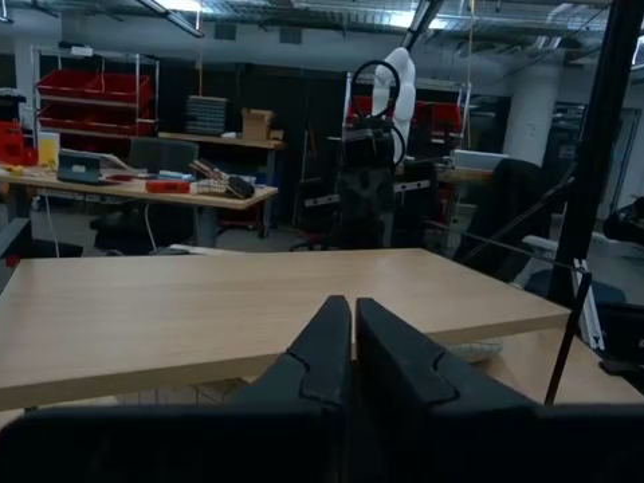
> Any idea how far the point at (95, 130) is from the point at (502, 142) in meters?
Approx. 4.57 m
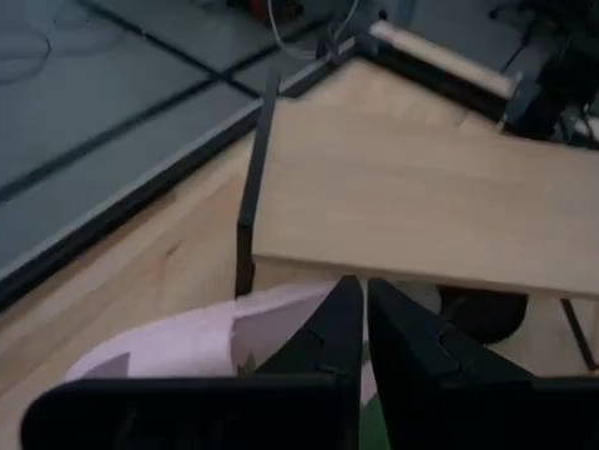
> Any idea how far the point at (597, 79) is from the point at (502, 51) in meters?
Approx. 2.85 m
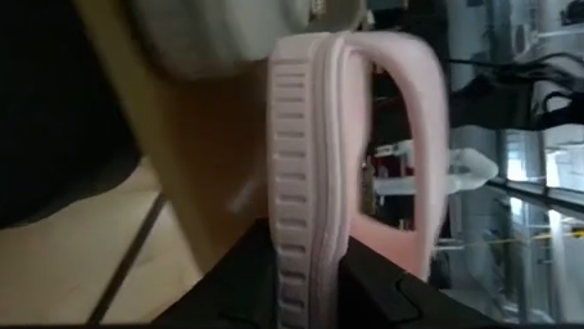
> Any idea how far the point at (433, 8) is from the point at (526, 238) in meters?
Approx. 2.43 m
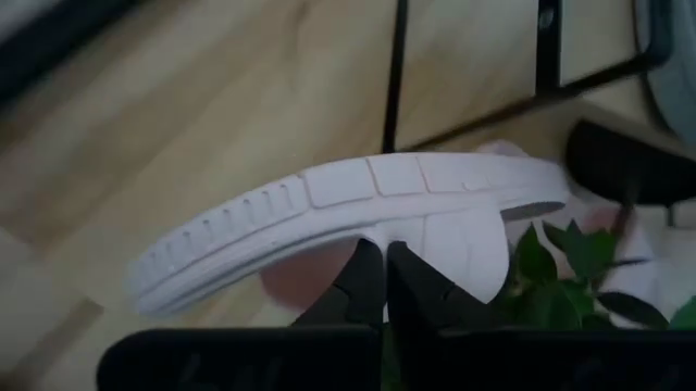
> Any idea how far the point at (62, 228) is from the point at (196, 139) in meters?
Approx. 0.09 m
